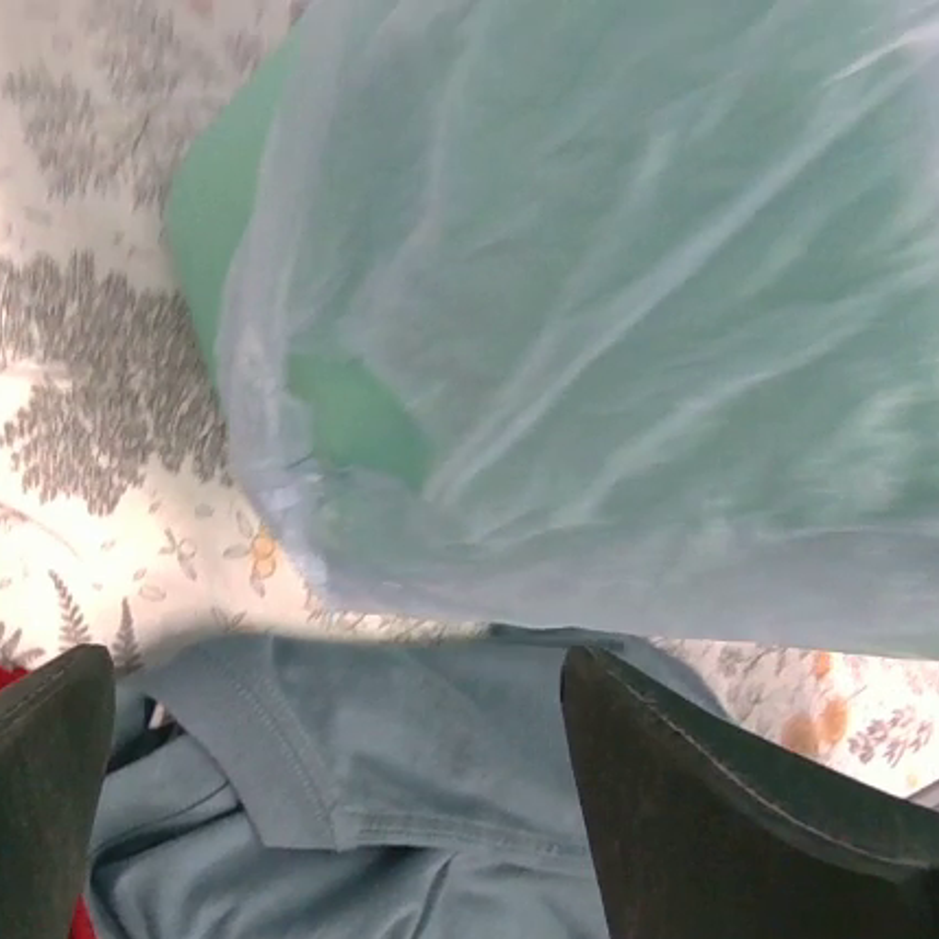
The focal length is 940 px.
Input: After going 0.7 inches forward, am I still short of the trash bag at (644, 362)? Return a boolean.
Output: true
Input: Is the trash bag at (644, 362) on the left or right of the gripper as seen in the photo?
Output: right
